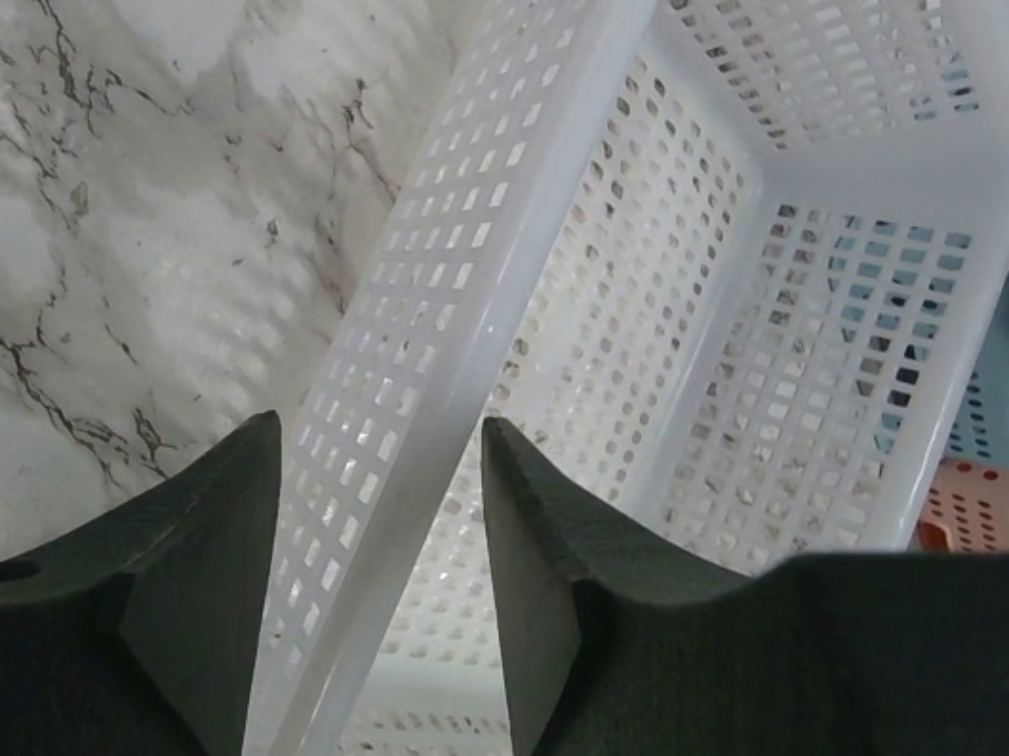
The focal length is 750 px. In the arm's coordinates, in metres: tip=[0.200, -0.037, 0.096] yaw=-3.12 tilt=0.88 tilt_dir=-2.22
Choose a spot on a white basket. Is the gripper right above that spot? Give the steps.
White basket: at (739, 338)
Spot straight below the gripper: (208, 349)
Error right in the image ~ 0.261 m
Error up in the image ~ -0.030 m
Image right, in the arm's axes = (cos(yaw), sin(yaw)) = (cos(-3.12), sin(-3.12)) = (-1.000, -0.022)
Image up, in the arm's axes = (-sin(yaw), cos(yaw)) = (0.022, -1.000)
Move = error right * image right + error up * image up = 0.261 * (-1.000, -0.022) + (-0.030) * (0.022, -1.000) = (-0.262, 0.024) m
Goal = tip + move = (0.200, -0.037) + (-0.262, 0.024) = (-0.062, -0.013) m
Length of the move = sqrt((-0.262)**2 + 0.024**2) = 0.263 m
Lined up (within 0.02 m)? 0.263 >= 0.02, so no
